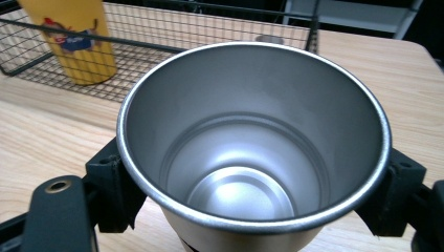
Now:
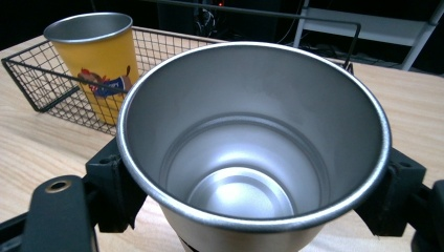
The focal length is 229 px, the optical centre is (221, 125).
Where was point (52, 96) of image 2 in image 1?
[21, 60]
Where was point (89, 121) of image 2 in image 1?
[59, 82]
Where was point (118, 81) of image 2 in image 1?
[85, 34]
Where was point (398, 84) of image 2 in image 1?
[371, 48]
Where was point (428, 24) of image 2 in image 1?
[410, 10]
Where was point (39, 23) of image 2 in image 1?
hidden
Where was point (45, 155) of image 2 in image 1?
[11, 112]
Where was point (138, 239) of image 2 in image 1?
hidden
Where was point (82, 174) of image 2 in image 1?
[49, 127]
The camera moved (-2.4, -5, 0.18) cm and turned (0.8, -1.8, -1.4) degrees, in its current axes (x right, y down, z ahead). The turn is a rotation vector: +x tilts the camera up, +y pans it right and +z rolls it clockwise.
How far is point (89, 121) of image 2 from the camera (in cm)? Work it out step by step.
Match in image 1: (59, 82)
Lens distortion: small
Corrected for the turn = (59, 82) rotated by (-0.8, 1.8, 1.4) degrees = (71, 82)
Disparity in y = 82 - 121 = -39 px
Pixels from centre = 82 - 125 = -43 px
Depth = (focal length * move down - pixels from centre * move ahead) / disparity = (229 * (-5) - (-43) * 0.18) / (-39) = (-1145 - (-7.74)) / (-39) = -1137.26 / (-39) = 29.2 cm
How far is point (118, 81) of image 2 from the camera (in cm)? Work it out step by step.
Match in image 1: (85, 34)
Lens distortion: small
Corrected for the turn = (85, 34) rotated by (-0.8, 1.8, 1.4) degrees = (97, 36)
Disparity in y = 36 - 81 = -45 px
Pixels from centre = 36 - 125 = -89 px
Depth = (focal length * move down - pixels from centre * move ahead) / disparity = (229 * (-5) - (-89) * 0.18) / (-45) = (-1145 - (-16.02)) / (-45) = -1128.98 / (-45) = 25.1 cm
